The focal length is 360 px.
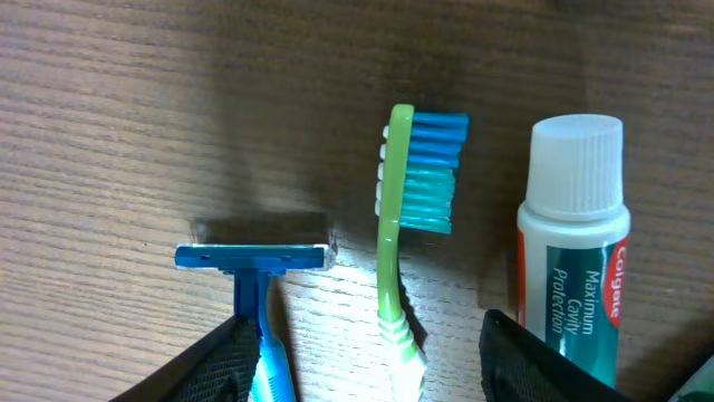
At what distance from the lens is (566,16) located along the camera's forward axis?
7.7 centimetres

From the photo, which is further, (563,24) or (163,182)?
(163,182)

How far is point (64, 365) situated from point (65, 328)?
0.02 meters

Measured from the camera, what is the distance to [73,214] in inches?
4.25

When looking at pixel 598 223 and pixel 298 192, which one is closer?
pixel 598 223

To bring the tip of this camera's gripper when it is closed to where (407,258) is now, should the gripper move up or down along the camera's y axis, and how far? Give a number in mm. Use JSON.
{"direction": "up", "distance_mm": 18}

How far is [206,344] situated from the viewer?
73mm

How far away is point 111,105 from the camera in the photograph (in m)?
0.09

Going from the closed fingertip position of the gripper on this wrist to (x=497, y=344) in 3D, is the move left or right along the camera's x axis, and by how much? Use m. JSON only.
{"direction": "right", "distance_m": 0.033}

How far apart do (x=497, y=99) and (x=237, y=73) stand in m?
0.06

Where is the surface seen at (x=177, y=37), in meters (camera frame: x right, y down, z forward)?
(-0.044, -0.039, 0.086)

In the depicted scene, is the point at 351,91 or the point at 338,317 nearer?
the point at 351,91

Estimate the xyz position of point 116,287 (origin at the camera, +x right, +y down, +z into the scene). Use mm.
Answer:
(-79, 28, 117)

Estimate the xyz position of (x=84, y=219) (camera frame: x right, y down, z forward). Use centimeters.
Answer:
(-8.3, 0.5, 10.8)

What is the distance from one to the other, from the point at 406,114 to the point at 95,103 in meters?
0.08

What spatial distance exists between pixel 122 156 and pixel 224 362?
2.52 inches

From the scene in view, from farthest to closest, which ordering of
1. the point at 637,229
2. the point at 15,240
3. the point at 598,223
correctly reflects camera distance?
the point at 15,240
the point at 637,229
the point at 598,223

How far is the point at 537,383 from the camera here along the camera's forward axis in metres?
0.07

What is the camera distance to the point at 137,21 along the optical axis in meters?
0.09

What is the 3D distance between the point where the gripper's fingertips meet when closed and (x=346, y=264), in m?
0.02

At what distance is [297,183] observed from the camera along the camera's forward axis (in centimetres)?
9.7

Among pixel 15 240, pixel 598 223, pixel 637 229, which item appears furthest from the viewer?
pixel 15 240

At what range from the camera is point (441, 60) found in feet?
0.27

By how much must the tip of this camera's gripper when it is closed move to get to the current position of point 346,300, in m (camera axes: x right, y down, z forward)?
(-0.003, -0.004, 0.014)

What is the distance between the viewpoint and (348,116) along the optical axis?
8.9cm

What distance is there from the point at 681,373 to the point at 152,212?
163 mm

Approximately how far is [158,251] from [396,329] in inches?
2.94
